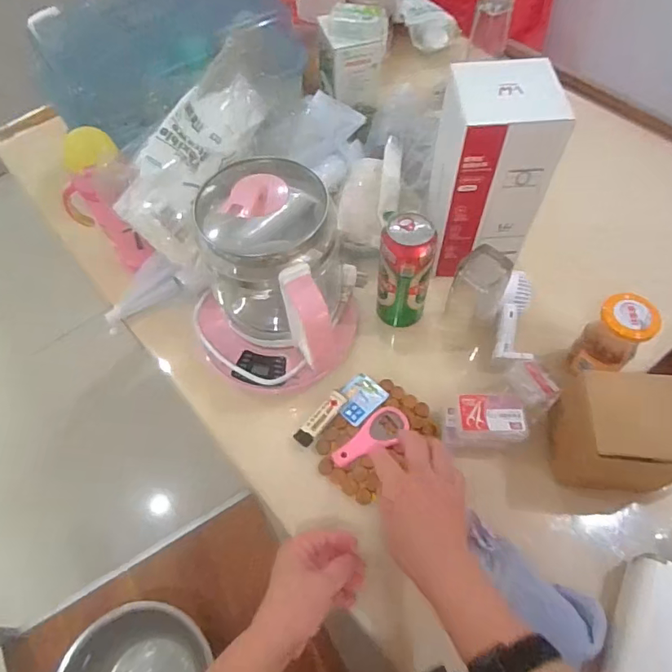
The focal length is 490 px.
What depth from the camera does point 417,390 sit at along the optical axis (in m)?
0.697

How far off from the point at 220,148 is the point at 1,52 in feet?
5.553

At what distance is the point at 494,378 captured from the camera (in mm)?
633

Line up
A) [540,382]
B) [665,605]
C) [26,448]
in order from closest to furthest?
[665,605] < [540,382] < [26,448]

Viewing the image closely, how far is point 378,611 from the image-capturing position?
0.498m

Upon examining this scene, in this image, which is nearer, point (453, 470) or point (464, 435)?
point (453, 470)

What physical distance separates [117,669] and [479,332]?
0.746 m

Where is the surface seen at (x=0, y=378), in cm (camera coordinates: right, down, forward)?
(-102.1, 13.0, 149.0)

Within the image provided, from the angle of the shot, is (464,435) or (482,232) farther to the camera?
(482,232)

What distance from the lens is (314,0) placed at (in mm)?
853

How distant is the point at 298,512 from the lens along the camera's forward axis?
0.554 meters

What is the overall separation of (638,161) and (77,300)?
149.8 centimetres

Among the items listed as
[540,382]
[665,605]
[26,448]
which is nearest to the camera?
[665,605]

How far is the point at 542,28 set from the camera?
4.982 feet

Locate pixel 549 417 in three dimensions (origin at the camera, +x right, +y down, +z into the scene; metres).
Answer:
(0.258, 0.099, 0.593)

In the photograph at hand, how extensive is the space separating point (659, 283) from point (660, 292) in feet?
0.053

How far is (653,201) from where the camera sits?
2.838 ft

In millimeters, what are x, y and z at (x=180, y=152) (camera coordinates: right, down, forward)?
(-178, -209, 560)

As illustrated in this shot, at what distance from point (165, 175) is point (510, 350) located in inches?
18.26

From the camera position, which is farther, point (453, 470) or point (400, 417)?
point (400, 417)

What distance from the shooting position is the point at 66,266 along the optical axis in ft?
4.857

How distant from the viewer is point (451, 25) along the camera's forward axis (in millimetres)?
953

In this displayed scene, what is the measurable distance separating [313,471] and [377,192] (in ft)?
1.316
